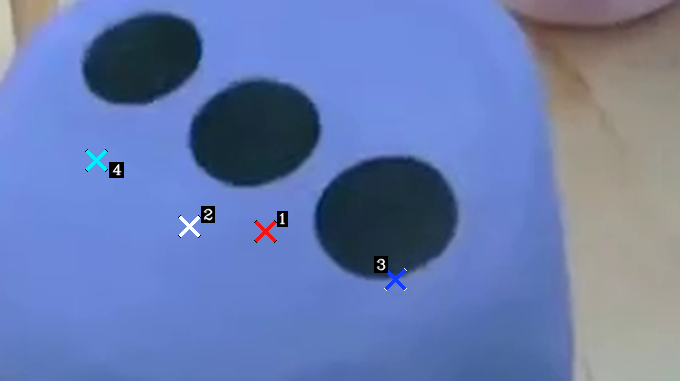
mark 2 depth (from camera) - 9.8 cm
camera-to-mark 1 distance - 9.7 cm
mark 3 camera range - 9.4 cm
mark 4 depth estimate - 10.2 cm
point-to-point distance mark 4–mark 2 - 1.5 cm
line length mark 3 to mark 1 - 1.5 cm
